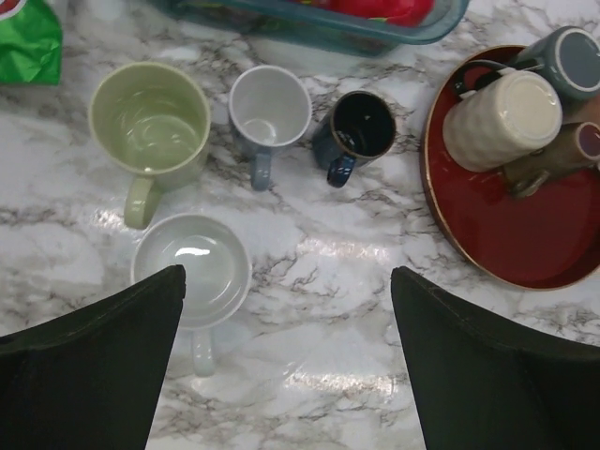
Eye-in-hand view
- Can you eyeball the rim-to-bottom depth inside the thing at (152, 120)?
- 8.7 cm
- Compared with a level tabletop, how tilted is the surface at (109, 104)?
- 66°
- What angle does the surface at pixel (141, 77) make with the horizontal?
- 61°
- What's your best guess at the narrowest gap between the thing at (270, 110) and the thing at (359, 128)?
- 1.4 cm
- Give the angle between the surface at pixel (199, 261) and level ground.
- 6°
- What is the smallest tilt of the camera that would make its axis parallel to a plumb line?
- 15°
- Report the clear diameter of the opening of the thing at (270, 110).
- 6.4 cm
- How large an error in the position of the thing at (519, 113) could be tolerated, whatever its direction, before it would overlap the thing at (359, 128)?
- 10.3 cm
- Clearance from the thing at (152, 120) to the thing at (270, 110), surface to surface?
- 1.4 cm
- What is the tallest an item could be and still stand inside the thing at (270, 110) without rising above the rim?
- 8.5 cm
